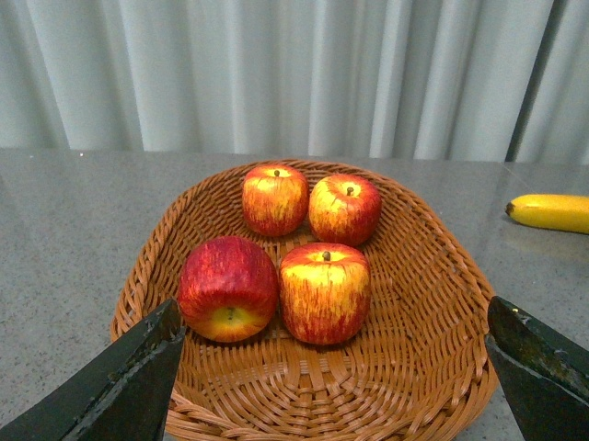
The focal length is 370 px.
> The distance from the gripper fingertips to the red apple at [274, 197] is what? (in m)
Roughly 0.260 metres.
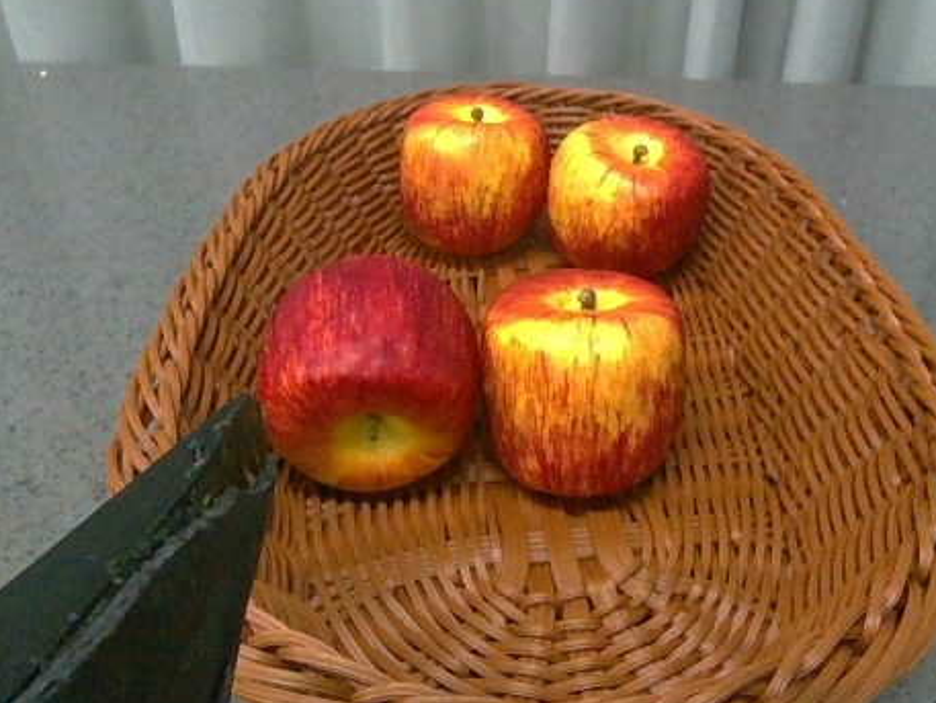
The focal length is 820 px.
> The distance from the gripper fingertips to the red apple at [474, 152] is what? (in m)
Roughly 0.263 metres.
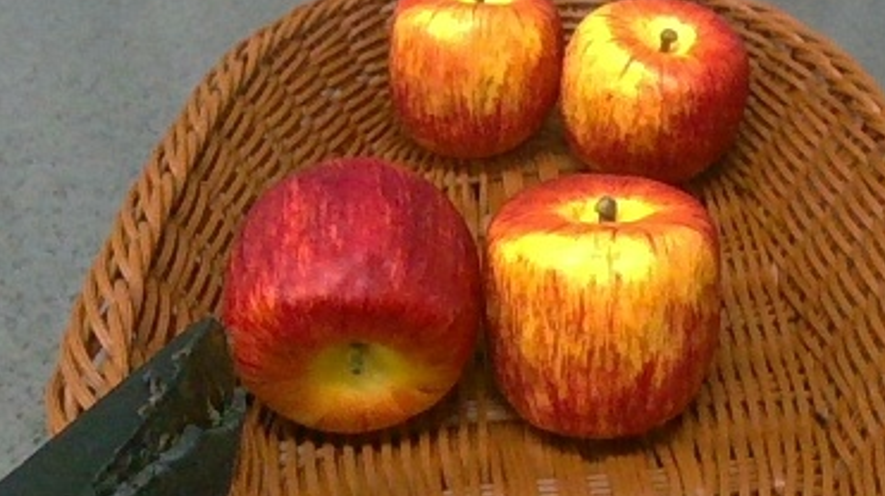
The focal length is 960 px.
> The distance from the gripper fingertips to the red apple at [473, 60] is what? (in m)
Roughly 0.261 metres.
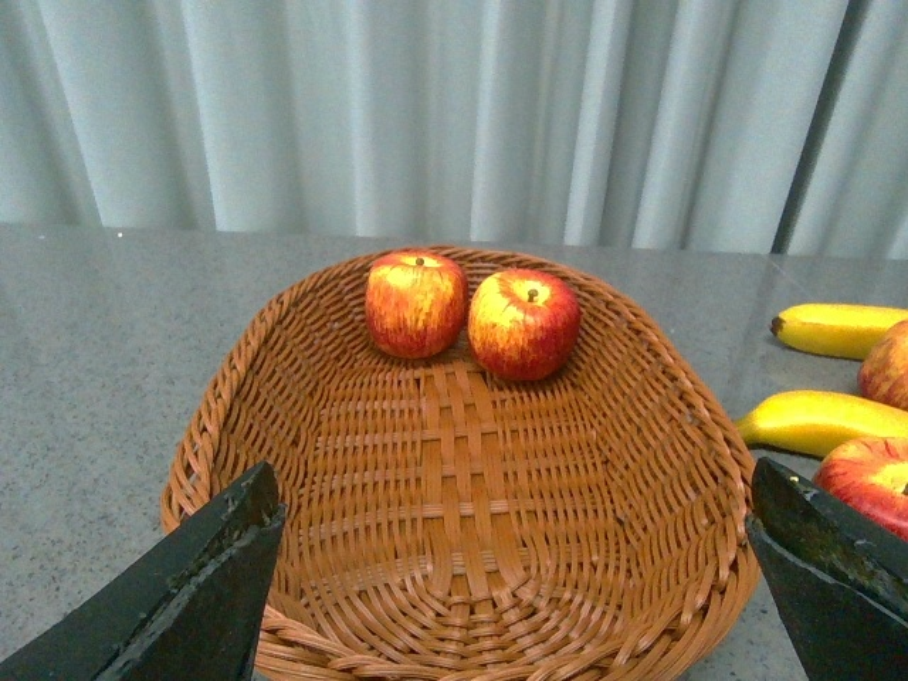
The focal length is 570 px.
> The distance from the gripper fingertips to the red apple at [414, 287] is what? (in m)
Roughly 0.265 metres.
